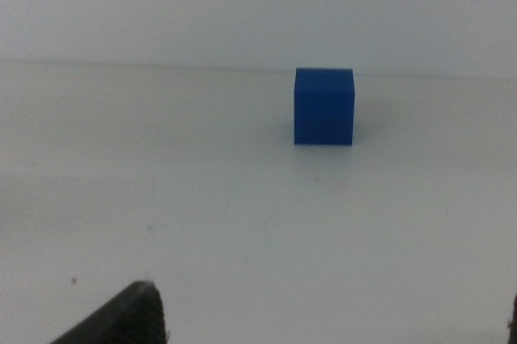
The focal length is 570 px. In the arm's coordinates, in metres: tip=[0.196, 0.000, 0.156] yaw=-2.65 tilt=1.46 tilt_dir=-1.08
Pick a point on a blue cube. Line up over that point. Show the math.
Blue cube: pixel (325, 85)
Going straight down, the gripper lands: below the picture
Gap right in the picture ≈ 0.006 m
Gap up in the picture ≈ 0.367 m
Picture right, in the arm's axes = (cos(yaw), sin(yaw)) = (cos(-2.65), sin(-2.65)) = (-0.882, -0.472)
Picture up, in the arm's axes = (-sin(yaw), cos(yaw)) = (0.472, -0.882)
Move = gap right × picture right + gap up × picture up = 0.006 × (-0.882, -0.472) + 0.367 × (0.472, -0.882) = (0.168, -0.327) m
New position = tip + move = (0.196, 0.000) + (0.168, -0.327) = (0.364, -0.327) m
Distance to move = √(0.168² + (-0.327)²) = 0.368 m
Lined up to begin with (within 0.02 m)? 0.368 ≥ 0.02, so no
